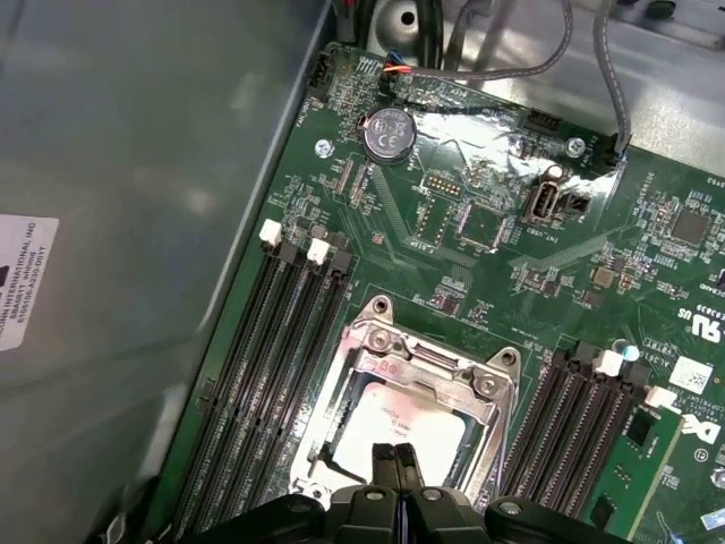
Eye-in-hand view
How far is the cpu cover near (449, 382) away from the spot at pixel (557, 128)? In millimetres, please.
Around 108 mm.
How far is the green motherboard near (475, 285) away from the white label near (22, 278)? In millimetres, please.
Around 148 mm.
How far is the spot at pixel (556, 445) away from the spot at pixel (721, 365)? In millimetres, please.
Around 70 mm.
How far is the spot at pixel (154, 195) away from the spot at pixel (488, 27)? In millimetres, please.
Around 160 mm.
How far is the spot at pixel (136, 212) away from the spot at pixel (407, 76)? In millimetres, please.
Around 122 mm.
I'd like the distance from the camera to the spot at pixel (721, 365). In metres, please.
Estimated at 0.172 m.
